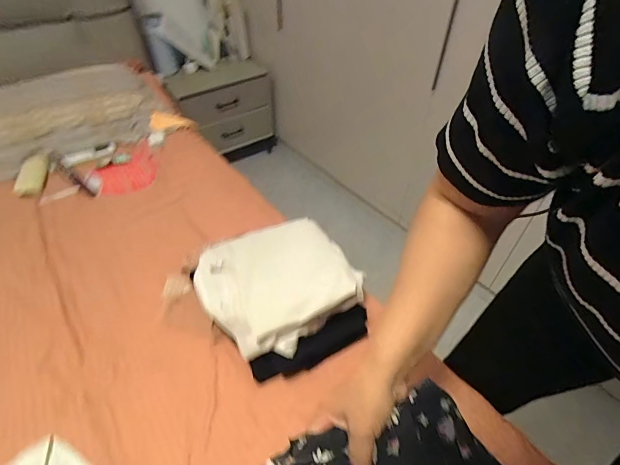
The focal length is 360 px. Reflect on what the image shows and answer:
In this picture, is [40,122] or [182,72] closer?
[40,122]

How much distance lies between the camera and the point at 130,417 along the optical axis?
55.9 centimetres

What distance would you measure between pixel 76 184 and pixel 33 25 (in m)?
1.062

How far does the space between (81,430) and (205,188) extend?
2.306 ft

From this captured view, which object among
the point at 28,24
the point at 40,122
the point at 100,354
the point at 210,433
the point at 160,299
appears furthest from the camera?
the point at 28,24

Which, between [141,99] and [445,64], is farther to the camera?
[141,99]

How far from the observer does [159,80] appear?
1645 millimetres

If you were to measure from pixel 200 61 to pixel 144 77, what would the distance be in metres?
0.377

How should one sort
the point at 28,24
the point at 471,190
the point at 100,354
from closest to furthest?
the point at 471,190, the point at 100,354, the point at 28,24

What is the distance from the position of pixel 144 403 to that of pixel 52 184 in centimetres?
77.7

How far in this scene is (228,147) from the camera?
1917mm

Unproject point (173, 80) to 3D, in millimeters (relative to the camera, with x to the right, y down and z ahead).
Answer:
(-658, -727, 1666)

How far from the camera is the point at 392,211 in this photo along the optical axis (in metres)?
1.590

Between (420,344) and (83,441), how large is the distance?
20.86 inches

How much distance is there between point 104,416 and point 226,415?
20.0 centimetres

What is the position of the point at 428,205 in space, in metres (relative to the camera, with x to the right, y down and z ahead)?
(0.126, -0.029, 0.388)

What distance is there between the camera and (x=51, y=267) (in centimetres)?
81.9

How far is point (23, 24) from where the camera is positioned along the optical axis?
1.486 metres

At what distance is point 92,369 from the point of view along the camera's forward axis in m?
0.627

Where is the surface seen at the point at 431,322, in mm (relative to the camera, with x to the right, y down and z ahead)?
(120, 89, 361)

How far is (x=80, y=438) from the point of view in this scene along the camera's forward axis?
52.9cm

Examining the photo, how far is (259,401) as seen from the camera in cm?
57.2

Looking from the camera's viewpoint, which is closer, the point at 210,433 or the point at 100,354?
the point at 210,433
